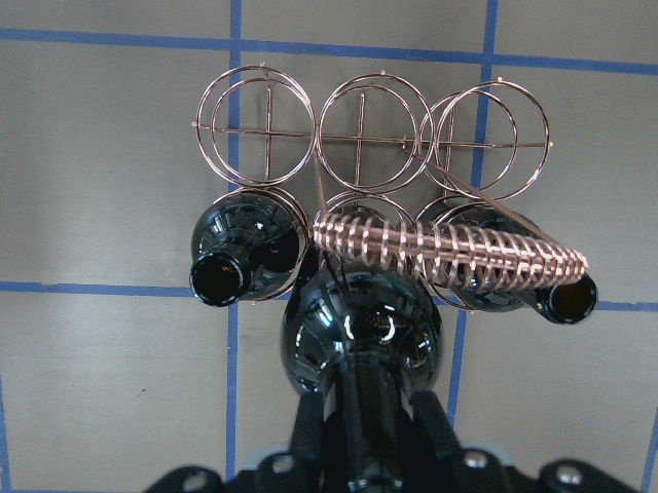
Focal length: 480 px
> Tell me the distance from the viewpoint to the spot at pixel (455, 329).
Roughly 50.2 cm.
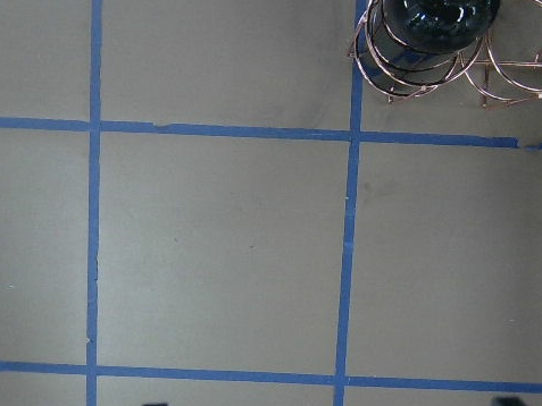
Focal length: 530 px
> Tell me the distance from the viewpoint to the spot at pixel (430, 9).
Roughly 31.1 cm.
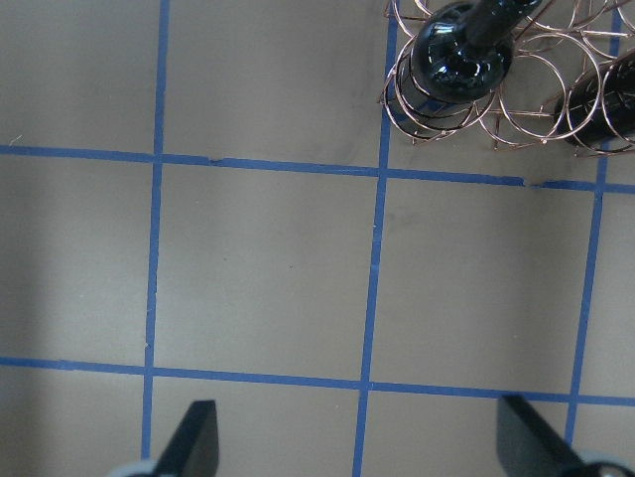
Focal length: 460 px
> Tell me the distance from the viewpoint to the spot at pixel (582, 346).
Roughly 51.4 cm.
